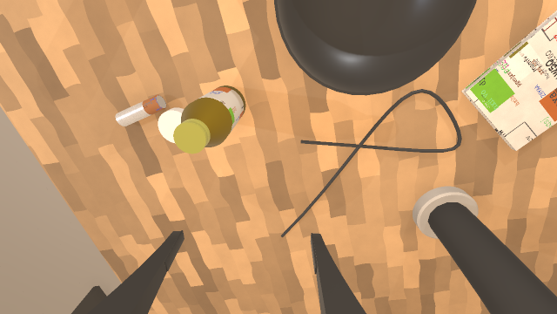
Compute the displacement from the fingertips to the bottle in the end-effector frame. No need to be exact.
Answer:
5 centimetres to the left, 4 centimetres up and 11 centimetres forward
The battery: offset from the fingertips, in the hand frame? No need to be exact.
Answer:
17 centimetres to the left, 2 centimetres up and 21 centimetres forward
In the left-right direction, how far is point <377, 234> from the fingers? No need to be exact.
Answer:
19 centimetres to the right
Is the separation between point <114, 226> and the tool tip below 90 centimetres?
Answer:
yes
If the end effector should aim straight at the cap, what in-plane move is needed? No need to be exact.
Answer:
14 centimetres to the left and 1 centimetre up
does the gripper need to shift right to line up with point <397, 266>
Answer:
yes
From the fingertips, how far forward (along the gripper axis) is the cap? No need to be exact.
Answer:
22 centimetres
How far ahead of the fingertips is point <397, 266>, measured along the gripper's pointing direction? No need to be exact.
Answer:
22 centimetres
